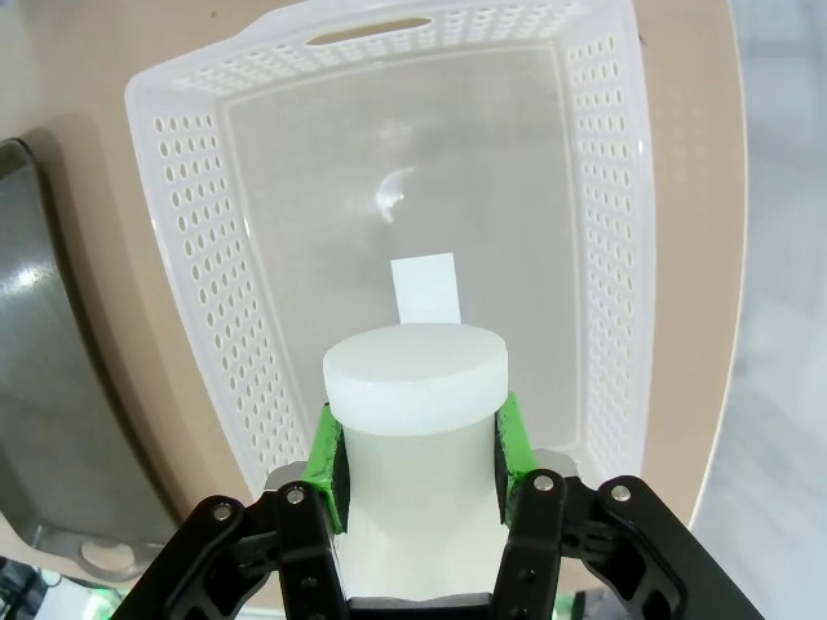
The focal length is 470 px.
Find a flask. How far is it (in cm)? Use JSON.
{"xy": [414, 375], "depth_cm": 12.1}
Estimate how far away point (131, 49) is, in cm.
21.2
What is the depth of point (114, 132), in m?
0.232
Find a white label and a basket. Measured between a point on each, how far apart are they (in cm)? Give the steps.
White label: at (427, 288), depth ≈ 26.8 cm
Basket: at (195, 258), depth ≈ 20.4 cm
Difference across the image ≈ 11.1 cm
Depth difference = 26.8 − 20.4 = 6.4 cm
Straight-line distance = √(difference across the image² + depth difference²) = √(11.1² + 6.4²) = 12.8 cm
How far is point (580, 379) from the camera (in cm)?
29.0
